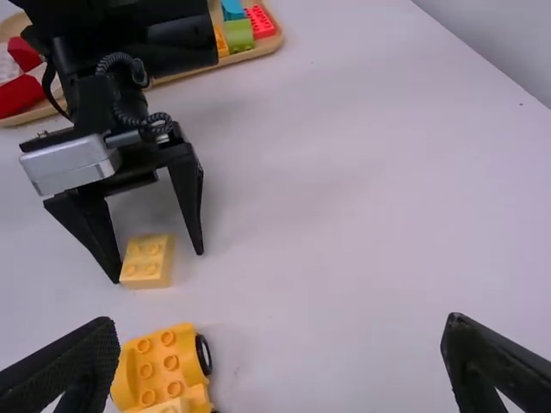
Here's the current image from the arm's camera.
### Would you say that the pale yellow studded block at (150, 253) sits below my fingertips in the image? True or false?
false

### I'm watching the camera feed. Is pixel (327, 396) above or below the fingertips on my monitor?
below

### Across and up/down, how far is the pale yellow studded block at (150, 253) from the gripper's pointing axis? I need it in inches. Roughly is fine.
left 4, down 3

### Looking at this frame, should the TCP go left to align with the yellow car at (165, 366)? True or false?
true

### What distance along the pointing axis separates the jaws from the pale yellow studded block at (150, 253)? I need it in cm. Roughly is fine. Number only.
15

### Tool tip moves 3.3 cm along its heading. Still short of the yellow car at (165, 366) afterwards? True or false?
true

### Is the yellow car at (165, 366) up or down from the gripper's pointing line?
down

